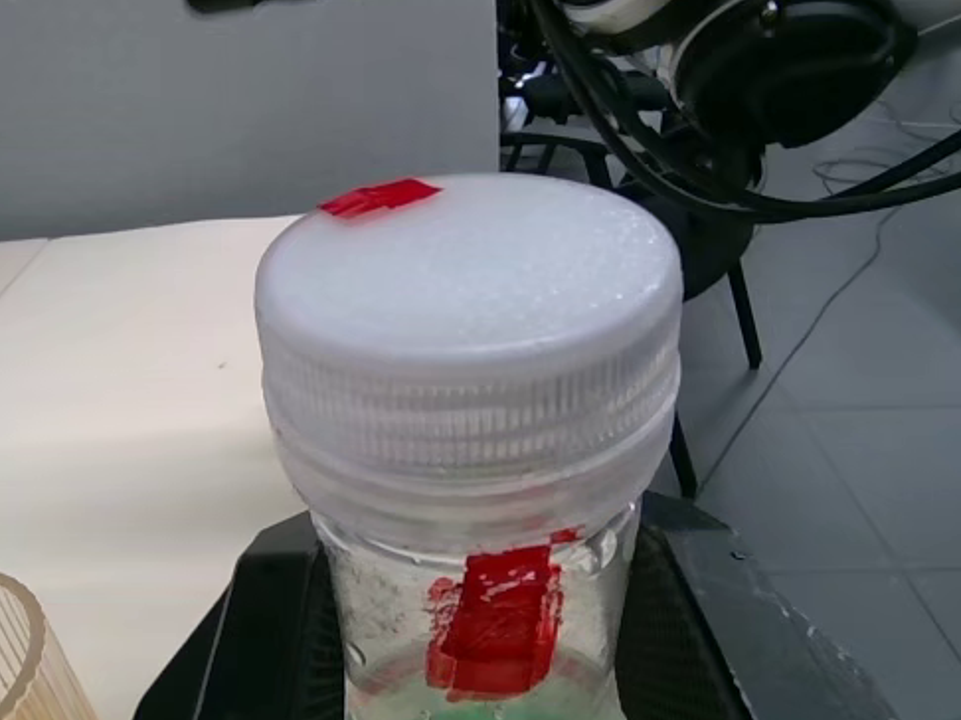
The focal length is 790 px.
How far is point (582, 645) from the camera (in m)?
0.077
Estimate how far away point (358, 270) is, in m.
0.066
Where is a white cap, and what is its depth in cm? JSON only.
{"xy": [471, 368], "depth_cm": 5.5}
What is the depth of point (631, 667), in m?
0.081
